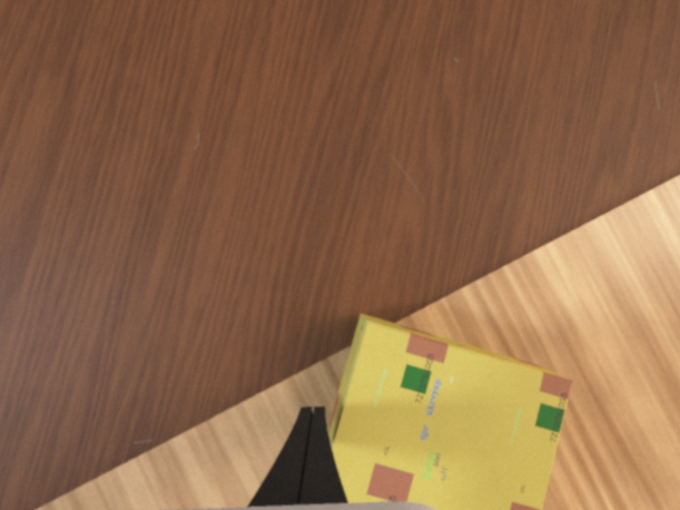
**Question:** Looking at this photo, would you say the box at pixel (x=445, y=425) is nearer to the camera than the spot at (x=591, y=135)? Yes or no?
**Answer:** Yes.

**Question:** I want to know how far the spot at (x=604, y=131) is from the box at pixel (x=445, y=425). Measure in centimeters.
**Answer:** ~15 cm

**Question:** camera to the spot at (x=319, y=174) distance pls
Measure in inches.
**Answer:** It's 6 in away.

